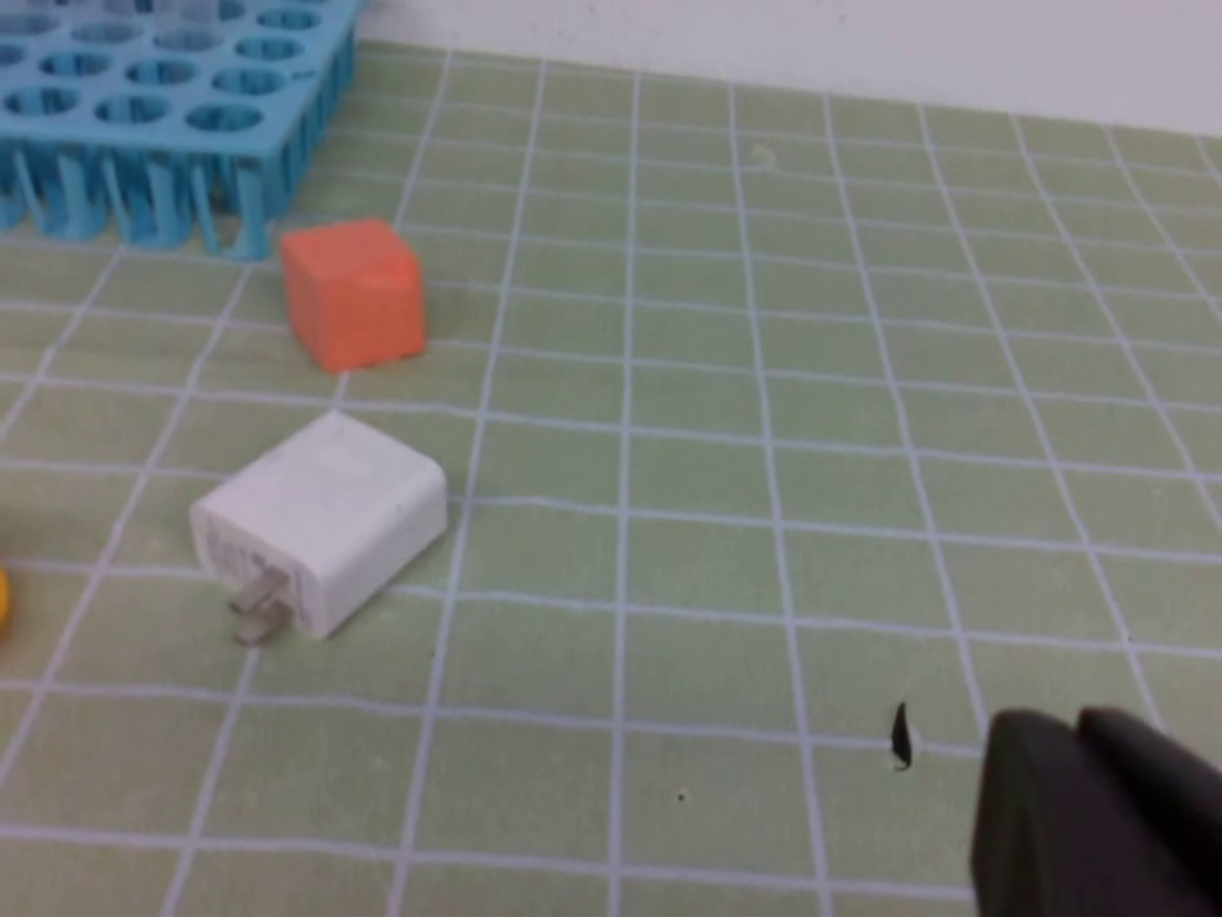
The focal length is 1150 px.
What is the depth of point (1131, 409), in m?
0.43
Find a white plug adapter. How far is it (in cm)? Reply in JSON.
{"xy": [319, 522], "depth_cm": 30.6}
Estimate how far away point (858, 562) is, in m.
0.35
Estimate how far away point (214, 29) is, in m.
0.48
